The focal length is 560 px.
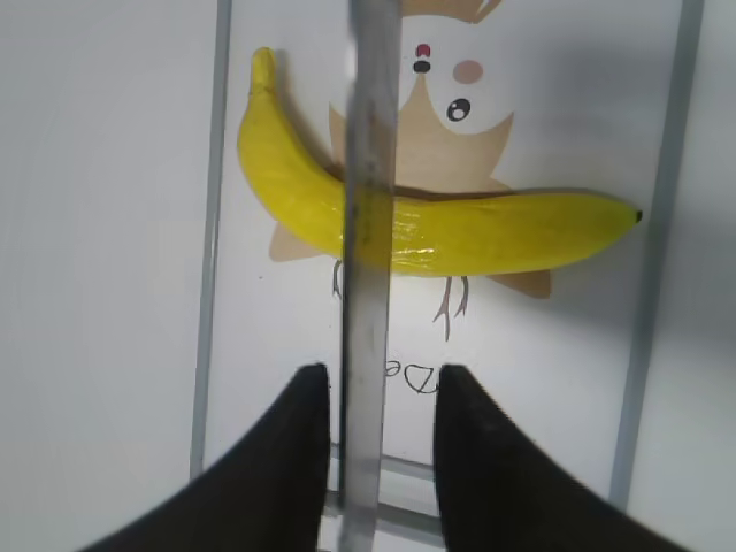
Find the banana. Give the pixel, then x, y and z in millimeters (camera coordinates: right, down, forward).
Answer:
(483,230), at (46, -11, 231)

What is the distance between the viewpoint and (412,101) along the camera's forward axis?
0.267 meters

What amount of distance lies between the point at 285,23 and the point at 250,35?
0.021m

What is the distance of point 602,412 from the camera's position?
0.850ft

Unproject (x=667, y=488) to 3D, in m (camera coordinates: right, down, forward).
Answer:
(0.134, 0.104, 0.258)

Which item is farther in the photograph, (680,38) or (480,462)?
(680,38)

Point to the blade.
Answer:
[368, 115]

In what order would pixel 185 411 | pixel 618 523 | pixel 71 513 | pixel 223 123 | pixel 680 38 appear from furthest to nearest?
pixel 71 513
pixel 185 411
pixel 223 123
pixel 680 38
pixel 618 523

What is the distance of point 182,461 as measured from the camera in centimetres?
33.5

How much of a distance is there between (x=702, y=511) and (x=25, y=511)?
401mm

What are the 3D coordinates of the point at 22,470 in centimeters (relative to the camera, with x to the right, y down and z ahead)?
(-23.0, 14.0, 37.4)

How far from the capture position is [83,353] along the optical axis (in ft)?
1.142

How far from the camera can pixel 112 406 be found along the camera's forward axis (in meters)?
0.346

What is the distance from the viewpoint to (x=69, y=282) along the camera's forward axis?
1.133 ft

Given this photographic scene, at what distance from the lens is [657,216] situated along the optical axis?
0.245 meters

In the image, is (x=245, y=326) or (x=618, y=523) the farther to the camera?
(x=245, y=326)

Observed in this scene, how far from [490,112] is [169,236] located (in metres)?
0.188

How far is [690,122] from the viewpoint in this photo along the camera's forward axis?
0.242 meters

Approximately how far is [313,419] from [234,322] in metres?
0.225
